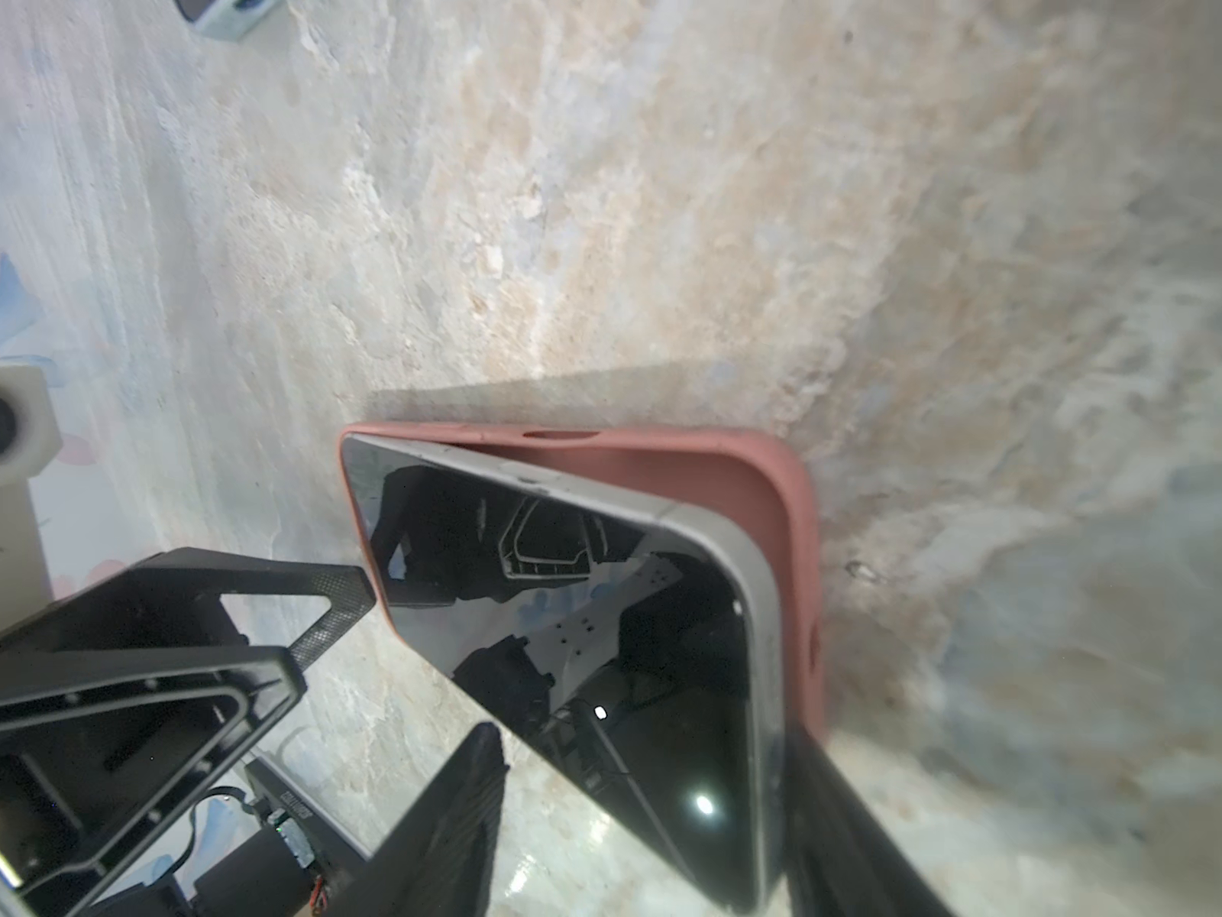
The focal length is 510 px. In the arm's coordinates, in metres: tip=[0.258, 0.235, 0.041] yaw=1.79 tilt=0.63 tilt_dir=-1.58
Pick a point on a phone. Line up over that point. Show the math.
Phone: pixel (586, 600)
Where the gripper would land: (646, 734)
Gap right in the image ≈ -0.016 m
Gap up in the image ≈ 0.022 m
Image right, in the arm's axes = (cos(yaw), sin(yaw)) = (cos(1.79), sin(1.79)) = (-0.217, 0.976)
Image up, in the arm's axes = (-sin(yaw), cos(yaw)) = (-0.976, -0.217)
Move = gap right × image right + gap up × image up = -0.016 × (-0.217, 0.976) + 0.022 × (-0.976, -0.217) = (-0.018, -0.020) m
New position = tip + move = (0.258, 0.235) + (-0.018, -0.020) = (0.240, 0.215) m
Distance to move = √((-0.018)² + (-0.020)²) = 0.027 m
Lined up already (within 0.02 m)? 0.027 ≥ 0.02, so no
